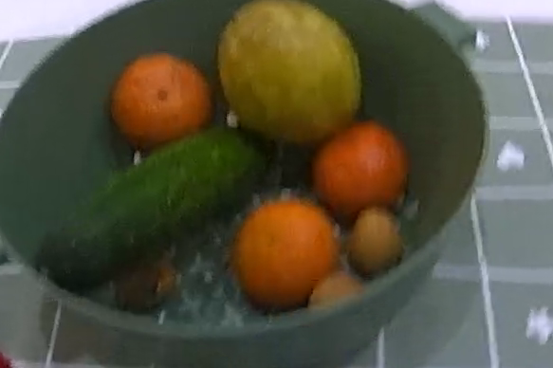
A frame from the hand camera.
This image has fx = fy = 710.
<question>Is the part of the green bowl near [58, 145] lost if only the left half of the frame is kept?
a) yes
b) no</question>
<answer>b) no</answer>
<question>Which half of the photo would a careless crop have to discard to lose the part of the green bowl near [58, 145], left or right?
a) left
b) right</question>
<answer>a) left</answer>
